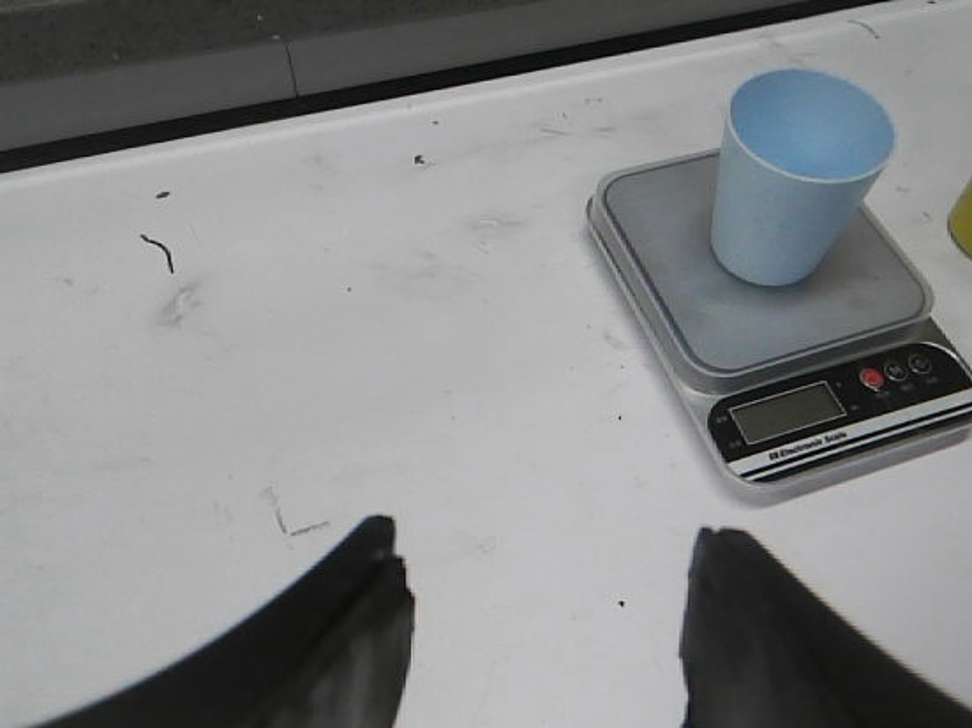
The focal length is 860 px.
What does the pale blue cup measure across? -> 6.6 cm
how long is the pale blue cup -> 10.0 cm
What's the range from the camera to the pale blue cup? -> 42.4 cm
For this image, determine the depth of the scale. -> 42.9 cm
